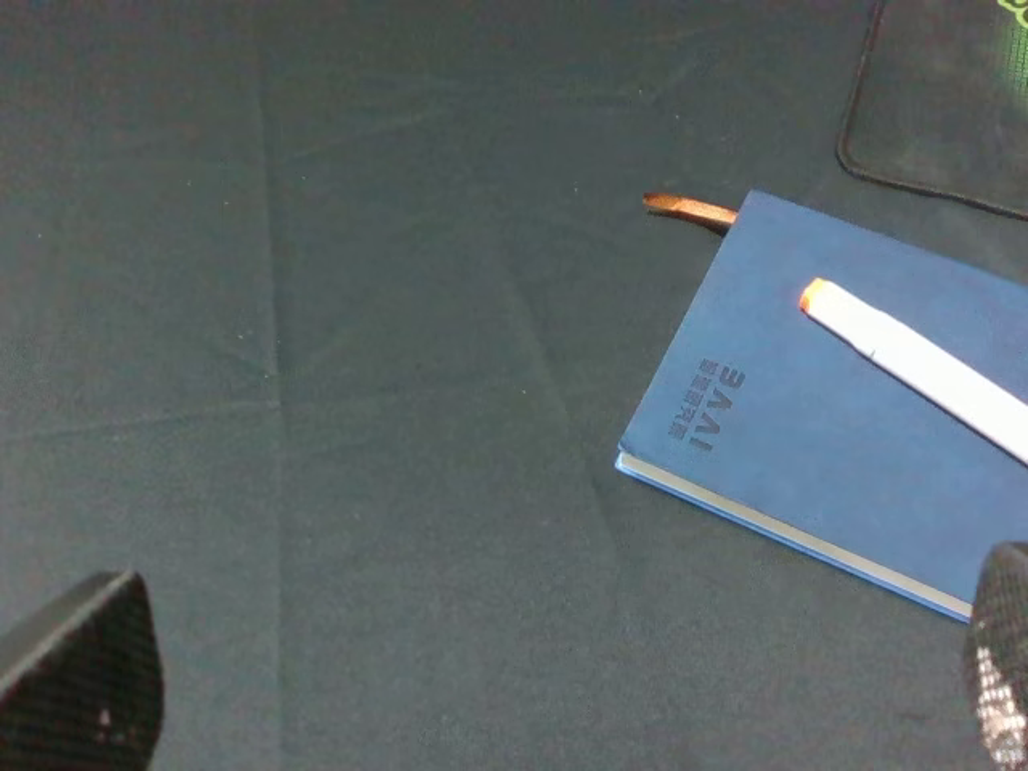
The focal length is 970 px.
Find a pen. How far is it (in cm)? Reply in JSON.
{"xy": [884, 338], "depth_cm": 39.0}
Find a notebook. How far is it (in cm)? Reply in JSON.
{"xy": [765, 424], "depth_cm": 38.2}
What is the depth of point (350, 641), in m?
0.355
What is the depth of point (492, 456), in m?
0.394
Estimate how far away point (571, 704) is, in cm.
34.4
